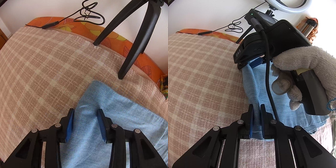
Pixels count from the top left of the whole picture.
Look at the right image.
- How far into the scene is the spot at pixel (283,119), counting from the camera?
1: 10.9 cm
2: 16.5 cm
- 2
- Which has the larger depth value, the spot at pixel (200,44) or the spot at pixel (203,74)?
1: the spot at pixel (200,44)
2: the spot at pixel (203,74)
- 1
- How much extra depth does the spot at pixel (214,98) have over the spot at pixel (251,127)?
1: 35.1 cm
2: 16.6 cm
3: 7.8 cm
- 3
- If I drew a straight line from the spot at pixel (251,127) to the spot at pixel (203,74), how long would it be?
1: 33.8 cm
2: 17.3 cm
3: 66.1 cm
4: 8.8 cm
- 2
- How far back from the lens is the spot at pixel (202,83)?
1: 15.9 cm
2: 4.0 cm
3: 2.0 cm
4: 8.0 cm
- 1
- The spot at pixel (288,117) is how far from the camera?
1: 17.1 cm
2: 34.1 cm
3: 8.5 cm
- 1
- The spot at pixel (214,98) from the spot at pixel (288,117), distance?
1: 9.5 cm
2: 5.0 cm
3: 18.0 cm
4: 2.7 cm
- 3
